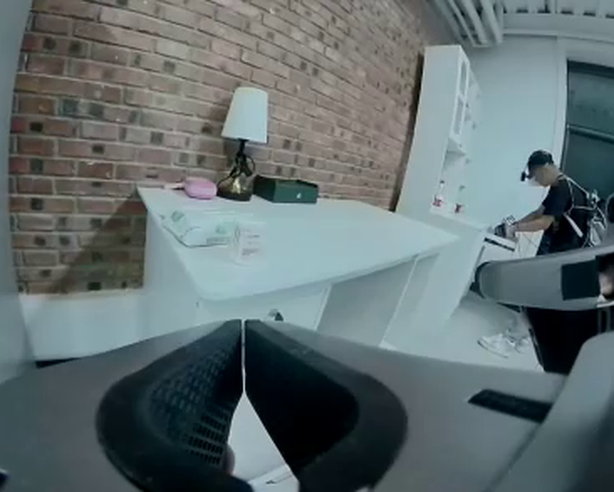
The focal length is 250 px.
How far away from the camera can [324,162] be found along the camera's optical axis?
1323 mm

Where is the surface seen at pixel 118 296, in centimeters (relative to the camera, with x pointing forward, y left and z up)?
(78.6, 68.4, -21.8)

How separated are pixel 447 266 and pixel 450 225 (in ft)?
0.945

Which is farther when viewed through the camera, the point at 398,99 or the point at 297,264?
the point at 398,99

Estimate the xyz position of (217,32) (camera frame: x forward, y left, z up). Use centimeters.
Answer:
(66.4, 28.2, 75.4)

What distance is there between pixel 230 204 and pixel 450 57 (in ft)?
6.468

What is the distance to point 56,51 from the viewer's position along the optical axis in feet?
1.142

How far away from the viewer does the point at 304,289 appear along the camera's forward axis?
577 mm

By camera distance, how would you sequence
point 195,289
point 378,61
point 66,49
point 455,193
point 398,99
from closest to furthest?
point 195,289, point 66,49, point 378,61, point 398,99, point 455,193

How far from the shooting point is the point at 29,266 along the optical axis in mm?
528

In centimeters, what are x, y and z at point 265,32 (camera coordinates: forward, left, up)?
(79.2, 12.1, 84.6)

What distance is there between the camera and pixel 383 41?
132.9cm

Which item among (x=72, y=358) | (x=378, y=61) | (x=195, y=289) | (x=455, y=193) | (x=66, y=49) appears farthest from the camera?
(x=455, y=193)

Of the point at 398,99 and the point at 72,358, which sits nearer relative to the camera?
the point at 72,358

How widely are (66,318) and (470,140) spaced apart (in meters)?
3.228

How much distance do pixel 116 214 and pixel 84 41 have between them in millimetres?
573

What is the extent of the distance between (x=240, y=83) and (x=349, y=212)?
0.730 metres

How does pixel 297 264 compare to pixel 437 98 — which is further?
pixel 437 98

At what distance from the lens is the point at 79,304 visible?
26.97 inches

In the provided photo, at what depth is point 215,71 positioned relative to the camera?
72.6cm

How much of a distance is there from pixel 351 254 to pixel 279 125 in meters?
0.705

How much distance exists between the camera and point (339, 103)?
4.078ft

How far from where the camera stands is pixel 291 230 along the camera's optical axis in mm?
682
